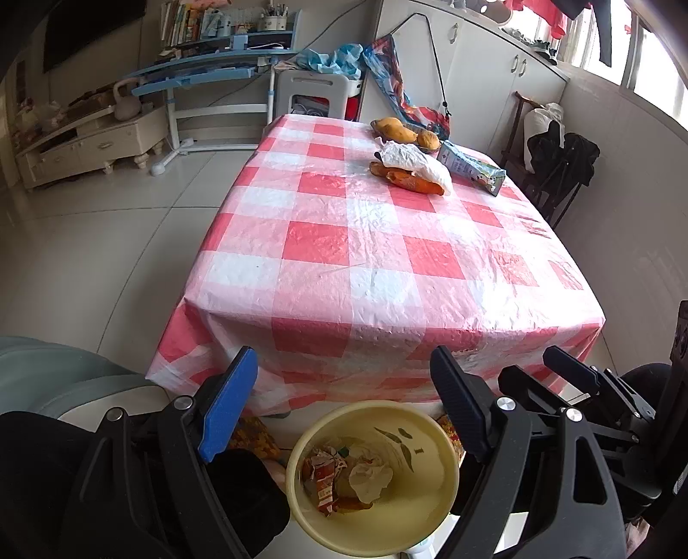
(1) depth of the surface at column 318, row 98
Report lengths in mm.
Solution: 1035 mm
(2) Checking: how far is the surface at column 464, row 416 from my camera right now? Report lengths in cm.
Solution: 7.4 cm
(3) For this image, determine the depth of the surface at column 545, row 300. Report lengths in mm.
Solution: 231 mm
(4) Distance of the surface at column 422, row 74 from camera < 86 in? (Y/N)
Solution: Y
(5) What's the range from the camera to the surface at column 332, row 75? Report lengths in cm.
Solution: 91.3 cm
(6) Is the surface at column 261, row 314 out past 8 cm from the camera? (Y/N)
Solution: Y
